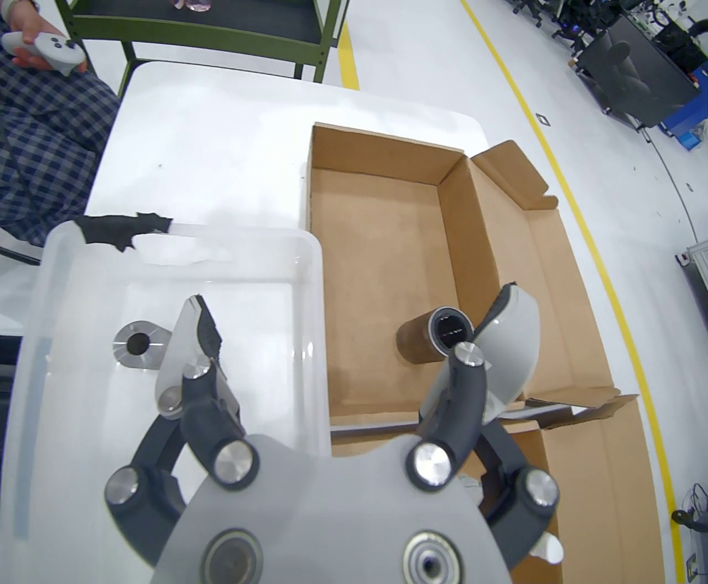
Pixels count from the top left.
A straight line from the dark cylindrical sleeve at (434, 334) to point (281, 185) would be 27 centimetres long.
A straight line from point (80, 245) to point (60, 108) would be 43 centimetres long.
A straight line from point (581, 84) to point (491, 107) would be 195 centimetres long.
